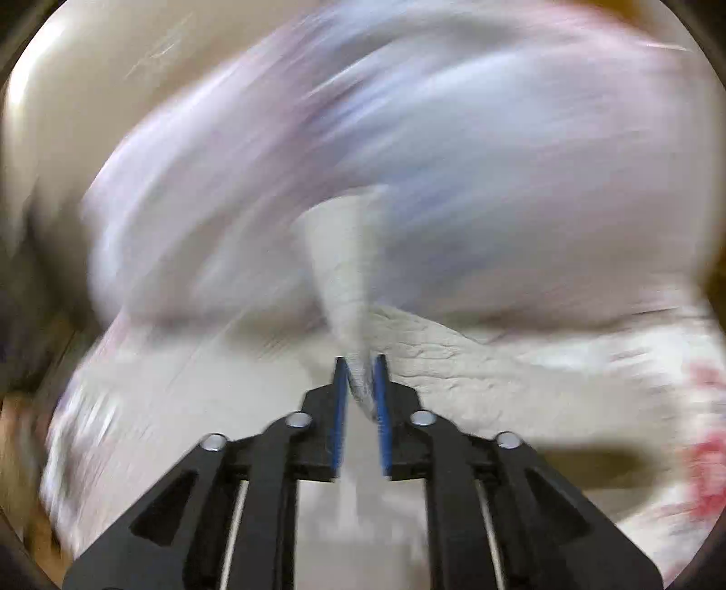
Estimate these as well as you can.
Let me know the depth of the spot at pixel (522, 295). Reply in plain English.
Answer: Roughly 23.5 cm.
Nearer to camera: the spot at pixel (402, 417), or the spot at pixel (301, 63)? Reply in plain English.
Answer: Closer: the spot at pixel (402, 417)
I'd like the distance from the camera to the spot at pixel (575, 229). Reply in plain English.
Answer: It's roughly 17.7 cm from the lens.
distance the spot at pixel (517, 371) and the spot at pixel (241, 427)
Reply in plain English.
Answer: It comes to 22.3 cm.
